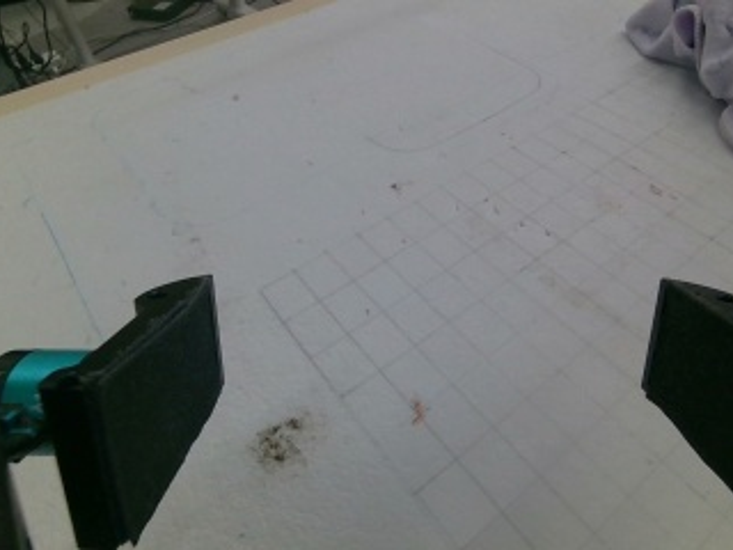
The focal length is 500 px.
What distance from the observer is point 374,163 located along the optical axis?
0.992 ft

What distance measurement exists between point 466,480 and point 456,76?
0.291m

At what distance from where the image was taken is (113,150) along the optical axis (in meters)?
0.330

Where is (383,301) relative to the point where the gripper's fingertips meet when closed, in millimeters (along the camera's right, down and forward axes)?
(-5, 5, 122)

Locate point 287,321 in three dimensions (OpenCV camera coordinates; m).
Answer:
(-0.036, 0.022, 0.231)

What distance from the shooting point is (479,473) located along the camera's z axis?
181 millimetres

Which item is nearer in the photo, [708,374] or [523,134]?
[708,374]

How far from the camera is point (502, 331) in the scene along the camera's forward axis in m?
0.219

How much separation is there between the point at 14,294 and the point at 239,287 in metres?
0.113

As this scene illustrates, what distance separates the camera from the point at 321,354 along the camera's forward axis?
21.8 centimetres

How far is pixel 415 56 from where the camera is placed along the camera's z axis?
38.8cm

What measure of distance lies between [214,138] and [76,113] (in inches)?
4.56

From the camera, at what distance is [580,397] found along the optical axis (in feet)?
0.646

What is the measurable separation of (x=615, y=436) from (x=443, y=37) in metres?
0.340

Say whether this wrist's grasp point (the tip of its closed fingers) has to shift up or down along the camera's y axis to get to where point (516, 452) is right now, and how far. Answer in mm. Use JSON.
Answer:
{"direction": "down", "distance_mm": 59}

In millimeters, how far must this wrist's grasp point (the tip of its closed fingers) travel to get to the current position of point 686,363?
52

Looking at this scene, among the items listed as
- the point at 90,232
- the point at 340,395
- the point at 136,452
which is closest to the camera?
the point at 136,452

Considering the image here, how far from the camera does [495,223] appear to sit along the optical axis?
26.3 centimetres

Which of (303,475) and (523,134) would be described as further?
(523,134)

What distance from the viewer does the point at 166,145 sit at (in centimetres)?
32.9

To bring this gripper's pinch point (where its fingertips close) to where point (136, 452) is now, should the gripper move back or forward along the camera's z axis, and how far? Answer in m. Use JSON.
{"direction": "back", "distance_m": 0.043}

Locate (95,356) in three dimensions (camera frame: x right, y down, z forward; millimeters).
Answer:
(-38, 11, 70)

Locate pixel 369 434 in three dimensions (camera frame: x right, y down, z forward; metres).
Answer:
(0.001, 0.062, 0.193)

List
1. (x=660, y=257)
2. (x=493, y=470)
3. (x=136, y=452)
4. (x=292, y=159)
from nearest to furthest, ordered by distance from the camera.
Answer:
(x=136, y=452)
(x=493, y=470)
(x=660, y=257)
(x=292, y=159)

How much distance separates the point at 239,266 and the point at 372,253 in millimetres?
68

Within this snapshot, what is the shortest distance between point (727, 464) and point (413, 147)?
26.2 centimetres
